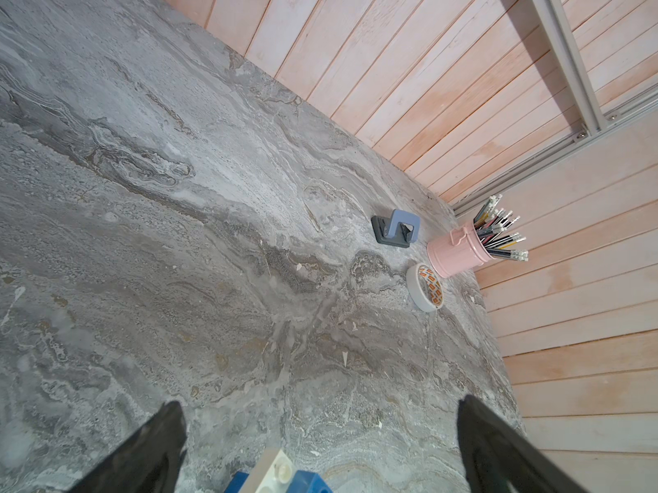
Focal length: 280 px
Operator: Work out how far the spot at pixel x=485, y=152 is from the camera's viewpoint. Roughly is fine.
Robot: 77 centimetres
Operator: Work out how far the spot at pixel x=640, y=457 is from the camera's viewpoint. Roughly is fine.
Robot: 54 centimetres
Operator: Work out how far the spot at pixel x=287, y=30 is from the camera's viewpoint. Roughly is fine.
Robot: 49 centimetres
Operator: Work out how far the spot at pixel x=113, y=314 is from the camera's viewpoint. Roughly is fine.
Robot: 23 centimetres
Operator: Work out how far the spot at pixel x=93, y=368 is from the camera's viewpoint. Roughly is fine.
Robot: 21 centimetres
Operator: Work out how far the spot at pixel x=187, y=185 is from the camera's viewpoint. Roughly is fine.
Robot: 32 centimetres
